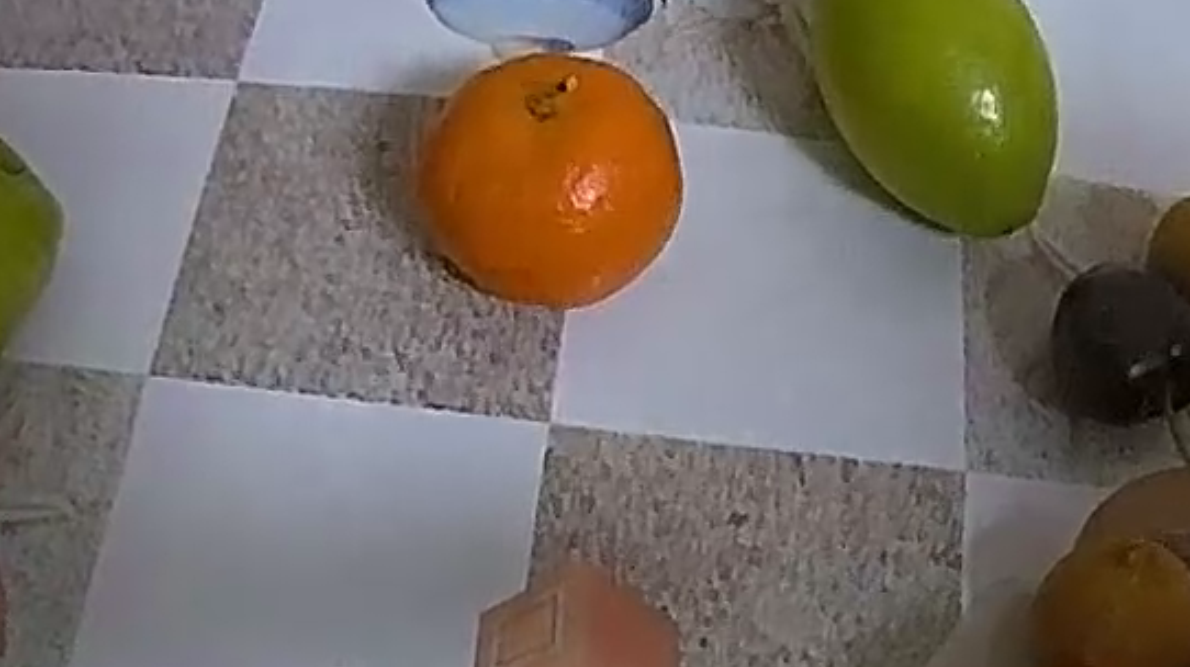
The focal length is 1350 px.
**Could a parallel gripper set to 7 cm close around the orange located at <543, 165>?
A: No
B: Yes**
B

**What's the z-distance of the orange located at <543, 165> from the camera?
A: 19.2 cm
B: 34.4 cm
C: 10.7 cm**
A

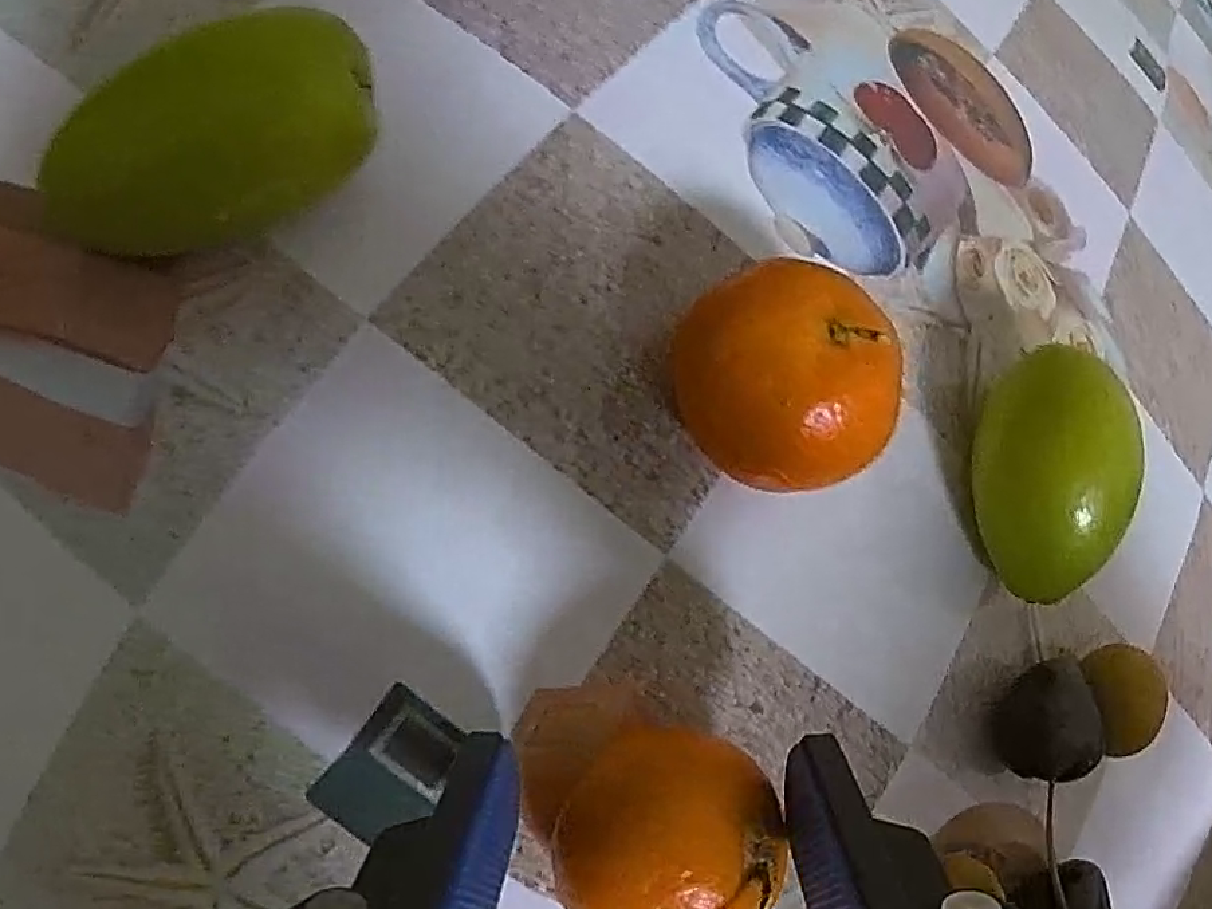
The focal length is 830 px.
**What's the z-distance of the green fruit located at <237, 122> from the camera?
A: 19.3 cm
B: 39.1 cm
C: 4.7 cm
D: 9.5 cm**
D

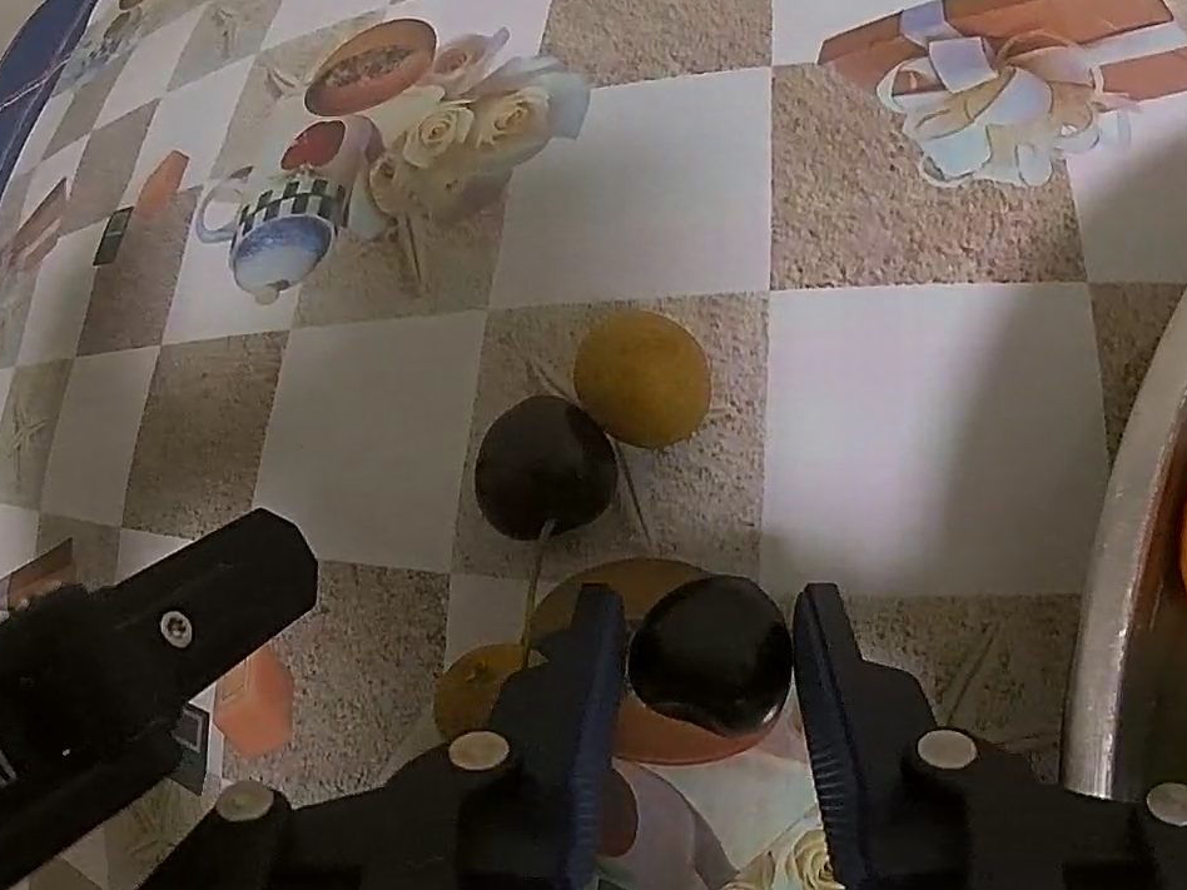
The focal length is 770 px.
**What's the z-distance of the brownish-yellow round fruit located at <644, 371> from the camera?
A: 1.4 cm
B: 13.4 cm
C: 2.9 cm
D: 6.2 cm**
B

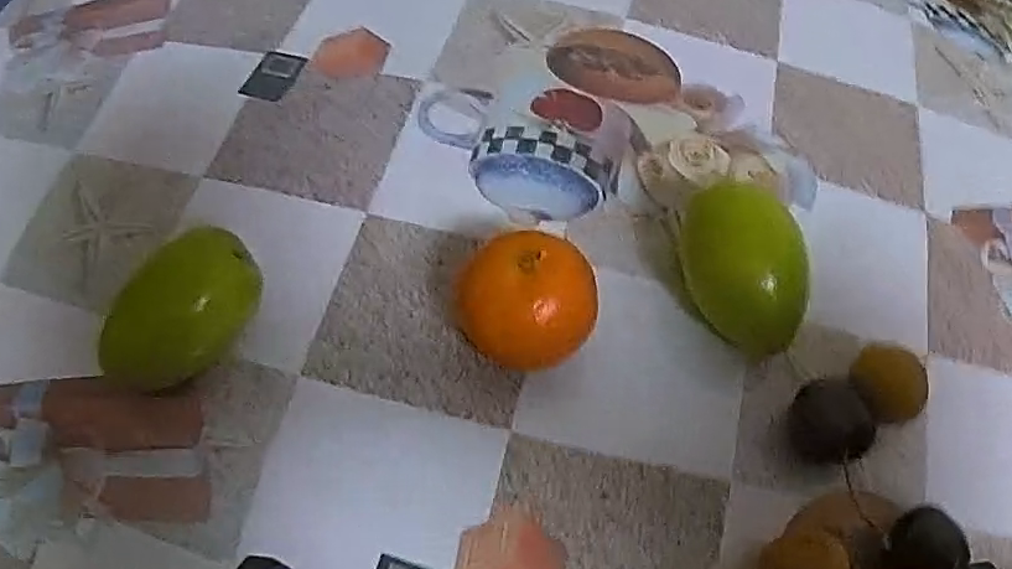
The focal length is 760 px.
**What's the z-distance of the green fruit located at <188, 303> from the camera?
A: 30.5 cm
B: 18.6 cm**
B

